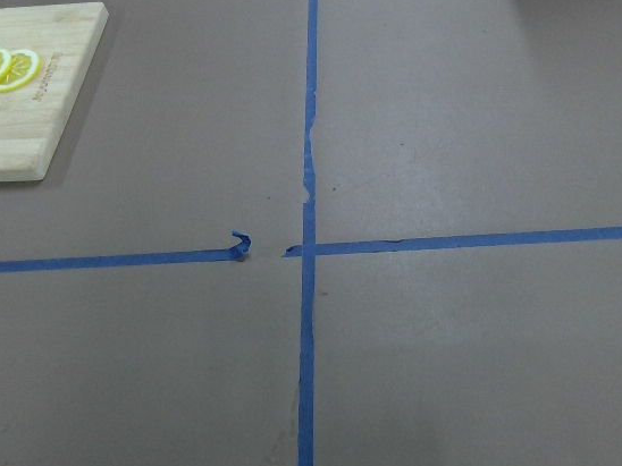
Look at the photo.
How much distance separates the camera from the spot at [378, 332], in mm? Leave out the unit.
363
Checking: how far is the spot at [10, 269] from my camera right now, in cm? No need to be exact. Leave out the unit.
43
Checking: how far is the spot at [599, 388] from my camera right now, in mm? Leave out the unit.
327
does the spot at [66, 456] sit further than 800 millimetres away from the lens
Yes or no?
no
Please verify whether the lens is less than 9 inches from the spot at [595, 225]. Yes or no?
no
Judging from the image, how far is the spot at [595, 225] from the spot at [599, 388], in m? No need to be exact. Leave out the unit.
0.13
